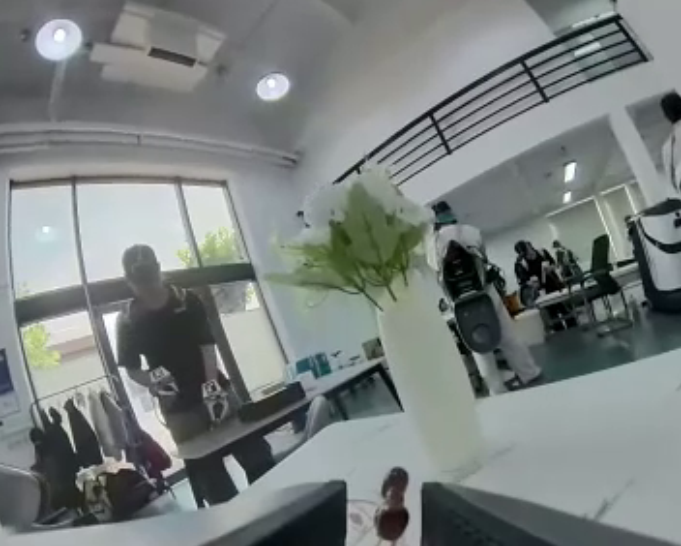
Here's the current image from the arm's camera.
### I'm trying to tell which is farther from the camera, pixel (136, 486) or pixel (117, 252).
pixel (117, 252)

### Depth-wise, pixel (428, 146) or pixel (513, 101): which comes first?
pixel (513, 101)

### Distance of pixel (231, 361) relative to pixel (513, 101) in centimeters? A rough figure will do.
approximately 534 cm

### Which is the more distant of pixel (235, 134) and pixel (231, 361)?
pixel (235, 134)

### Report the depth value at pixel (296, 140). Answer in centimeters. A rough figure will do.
approximately 591 cm

